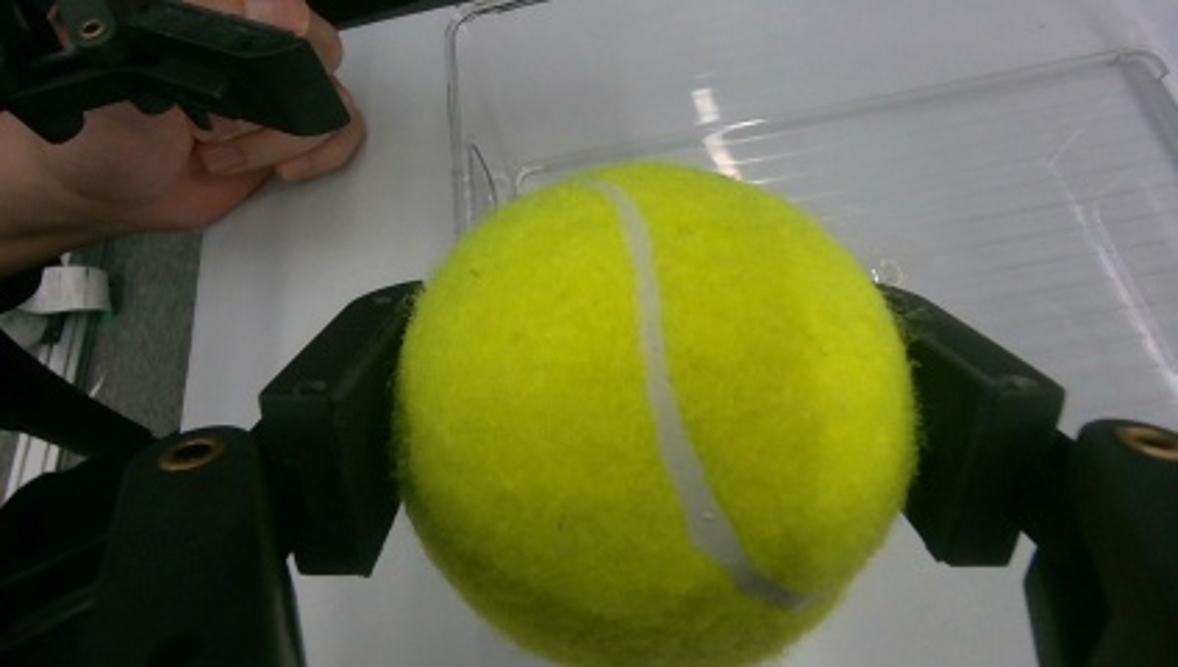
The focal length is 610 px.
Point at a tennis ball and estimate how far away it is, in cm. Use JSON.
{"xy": [657, 421], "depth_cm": 6.3}
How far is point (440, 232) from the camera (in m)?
0.247
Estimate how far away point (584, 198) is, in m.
0.076
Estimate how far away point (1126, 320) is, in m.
0.200
